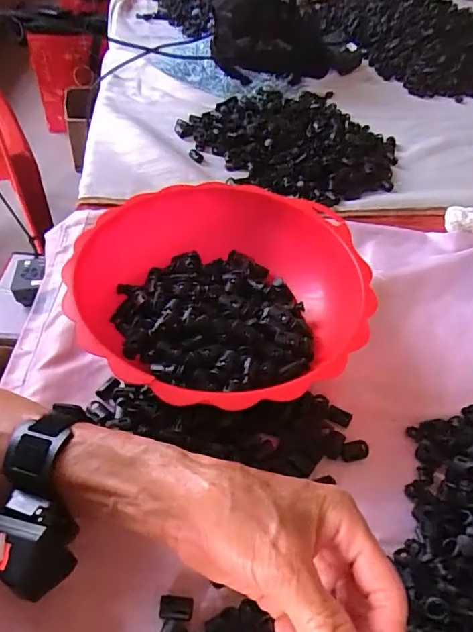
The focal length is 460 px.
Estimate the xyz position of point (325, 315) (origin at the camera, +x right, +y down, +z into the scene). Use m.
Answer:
(0.080, 0.000, 0.410)

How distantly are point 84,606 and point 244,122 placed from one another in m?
0.592

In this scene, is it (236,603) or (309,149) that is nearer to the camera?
(236,603)

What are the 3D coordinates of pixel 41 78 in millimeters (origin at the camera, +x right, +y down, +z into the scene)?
(-630, -767, 1485)

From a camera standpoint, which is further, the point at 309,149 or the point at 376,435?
the point at 309,149

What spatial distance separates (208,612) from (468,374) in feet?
0.959

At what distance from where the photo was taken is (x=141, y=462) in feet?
0.778

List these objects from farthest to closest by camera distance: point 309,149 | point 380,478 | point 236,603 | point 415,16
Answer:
point 415,16, point 309,149, point 380,478, point 236,603

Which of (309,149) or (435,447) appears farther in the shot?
(309,149)

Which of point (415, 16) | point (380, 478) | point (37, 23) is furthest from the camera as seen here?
point (37, 23)

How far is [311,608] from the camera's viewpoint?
0.627 feet

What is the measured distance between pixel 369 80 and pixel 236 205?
533 millimetres

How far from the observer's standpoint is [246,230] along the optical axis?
455mm

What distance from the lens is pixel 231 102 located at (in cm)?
70.1

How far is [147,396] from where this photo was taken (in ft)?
1.195

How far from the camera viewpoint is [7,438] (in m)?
0.279

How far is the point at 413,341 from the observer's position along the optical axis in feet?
1.408

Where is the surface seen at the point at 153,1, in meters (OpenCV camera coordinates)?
(-0.174, -0.661, 0.969)

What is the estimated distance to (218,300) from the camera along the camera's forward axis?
39.3 centimetres

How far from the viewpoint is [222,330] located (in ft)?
1.219

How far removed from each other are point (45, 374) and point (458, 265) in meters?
0.422

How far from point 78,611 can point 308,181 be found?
49.2 cm

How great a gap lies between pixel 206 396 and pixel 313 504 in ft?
0.360
